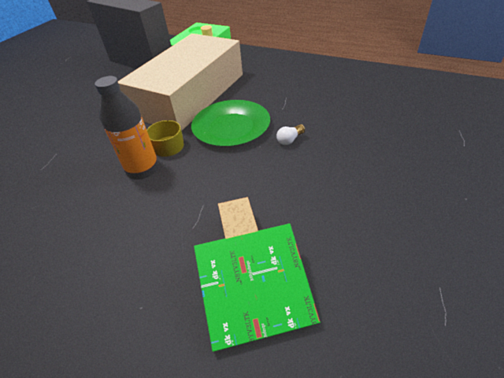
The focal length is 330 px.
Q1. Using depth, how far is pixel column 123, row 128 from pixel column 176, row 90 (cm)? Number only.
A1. 15.1

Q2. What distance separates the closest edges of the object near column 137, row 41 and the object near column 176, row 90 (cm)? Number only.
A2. 5.7

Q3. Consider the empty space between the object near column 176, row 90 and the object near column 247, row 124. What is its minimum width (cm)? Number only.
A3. 1.0

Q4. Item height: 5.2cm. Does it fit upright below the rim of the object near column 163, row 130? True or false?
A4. False

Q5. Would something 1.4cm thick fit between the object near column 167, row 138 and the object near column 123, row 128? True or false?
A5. False

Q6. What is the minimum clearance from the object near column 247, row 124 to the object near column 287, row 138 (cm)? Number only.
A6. 2.5

